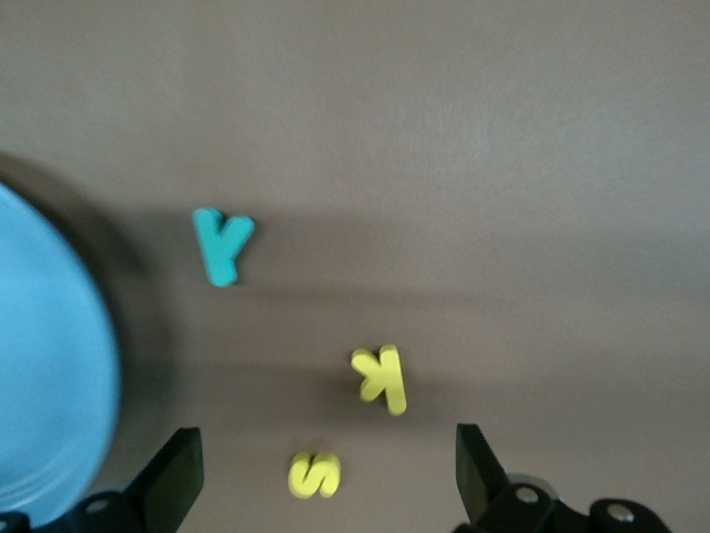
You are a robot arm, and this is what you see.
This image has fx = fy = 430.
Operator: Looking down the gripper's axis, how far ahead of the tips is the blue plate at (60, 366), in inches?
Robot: 1.4 in
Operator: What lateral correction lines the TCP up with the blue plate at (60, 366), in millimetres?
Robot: 130 mm left
